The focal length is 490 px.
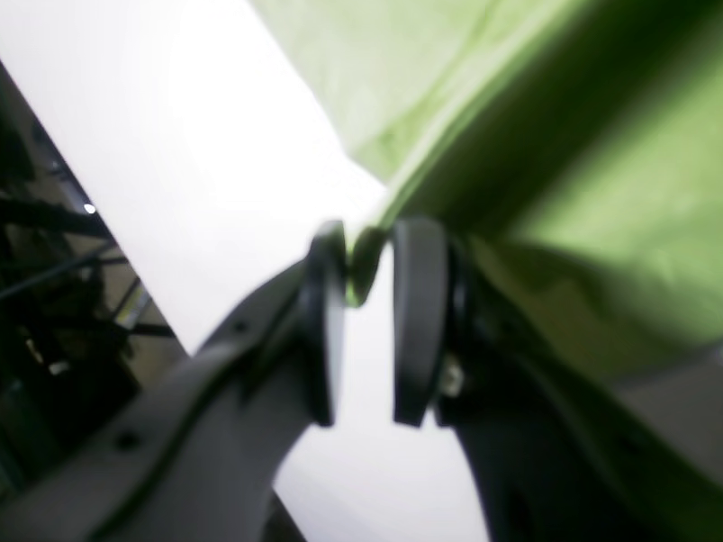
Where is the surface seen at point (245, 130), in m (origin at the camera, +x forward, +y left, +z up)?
(0.235, 0.054, 0.066)

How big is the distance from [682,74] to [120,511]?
13.0 cm

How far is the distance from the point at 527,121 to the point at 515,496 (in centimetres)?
8.7

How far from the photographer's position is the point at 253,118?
22.8 cm

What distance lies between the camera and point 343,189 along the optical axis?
20.5 cm

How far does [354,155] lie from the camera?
0.188 meters

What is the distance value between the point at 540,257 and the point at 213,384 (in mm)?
99

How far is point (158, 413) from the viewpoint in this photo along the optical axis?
0.067 m

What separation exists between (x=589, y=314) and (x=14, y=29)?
452mm

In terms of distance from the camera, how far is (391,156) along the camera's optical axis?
17.6 cm

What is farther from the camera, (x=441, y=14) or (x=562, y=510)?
(x=441, y=14)

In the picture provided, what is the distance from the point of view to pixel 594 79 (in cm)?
11.3

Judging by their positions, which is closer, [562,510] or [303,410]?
[562,510]

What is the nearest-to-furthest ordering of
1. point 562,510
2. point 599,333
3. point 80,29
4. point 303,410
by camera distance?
point 562,510, point 303,410, point 599,333, point 80,29

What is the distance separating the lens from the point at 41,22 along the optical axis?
0.346 metres

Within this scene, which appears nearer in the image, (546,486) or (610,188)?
(546,486)

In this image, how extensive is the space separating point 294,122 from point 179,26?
3.38 inches

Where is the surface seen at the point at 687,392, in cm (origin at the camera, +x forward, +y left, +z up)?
(13.3, -9.2, -3.4)

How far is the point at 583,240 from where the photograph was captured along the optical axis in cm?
13.0

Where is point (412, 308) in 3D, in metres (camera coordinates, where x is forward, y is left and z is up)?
(0.092, -0.010, -0.007)

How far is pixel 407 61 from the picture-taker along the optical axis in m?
0.158

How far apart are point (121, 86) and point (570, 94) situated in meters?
0.276

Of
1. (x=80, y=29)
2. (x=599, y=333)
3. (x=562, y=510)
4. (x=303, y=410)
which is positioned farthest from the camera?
(x=80, y=29)
